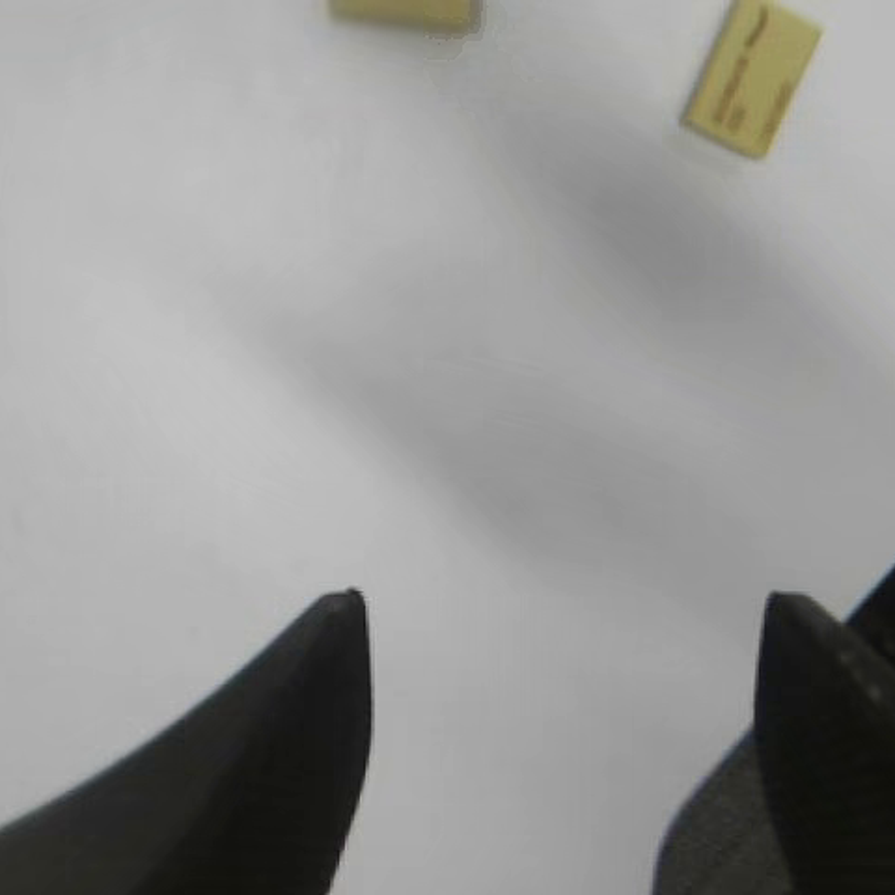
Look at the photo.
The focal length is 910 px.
- side-to-side offset of the yellow eraser @ 763,47 from fingertips
[1] left: 4.8 cm
[2] right: 4.8 cm
- [2] right: 4.8 cm
- As seen by the hand camera, should the hand move up or down to line up on the yellow eraser @ 763,47?
[1] down
[2] up
- [2] up
- How far is the yellow eraser @ 763,47 beyond where the jaws currently end, along the gripper axis?
[1] 12.8 cm
[2] 5.2 cm
[3] 8.1 cm
[4] 20.1 cm
- [1] 12.8 cm
